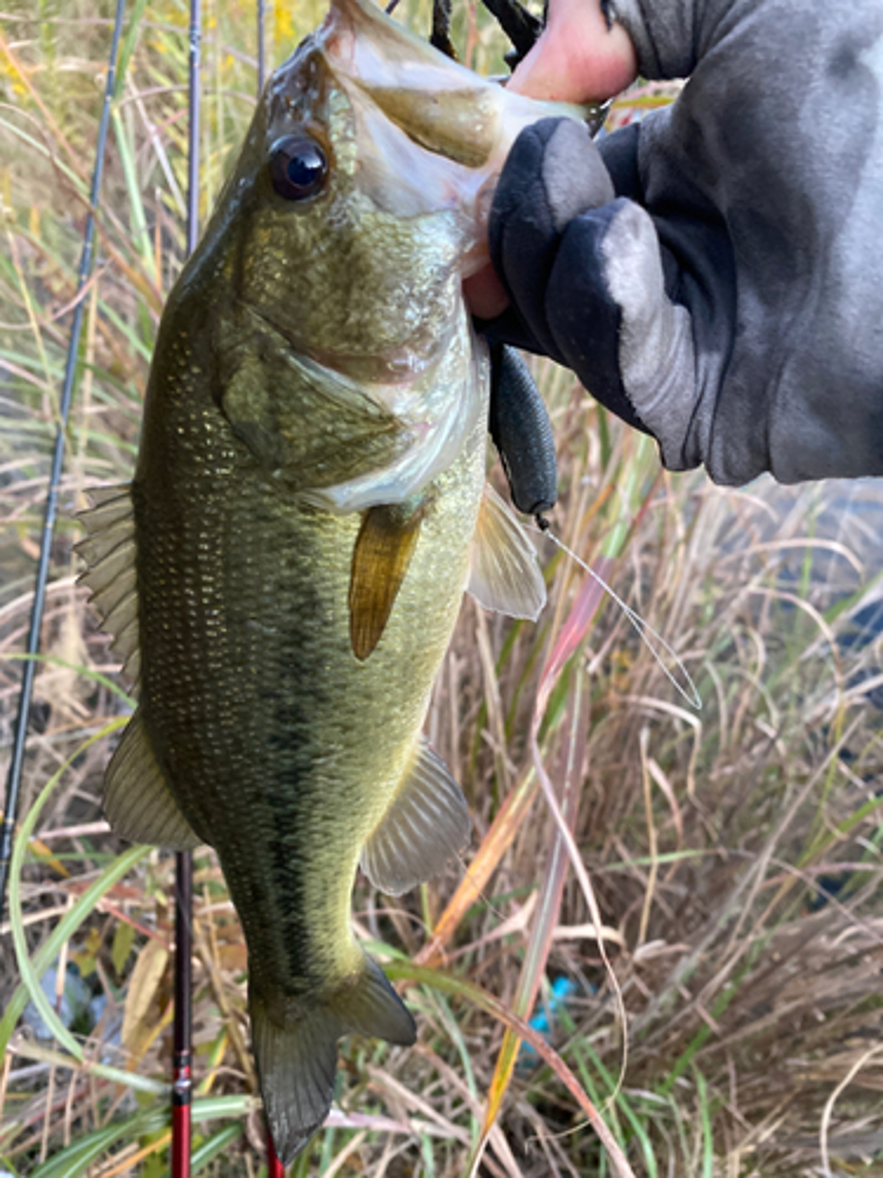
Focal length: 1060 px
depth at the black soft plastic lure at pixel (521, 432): 24.9 cm
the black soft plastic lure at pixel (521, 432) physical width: 1.3 cm
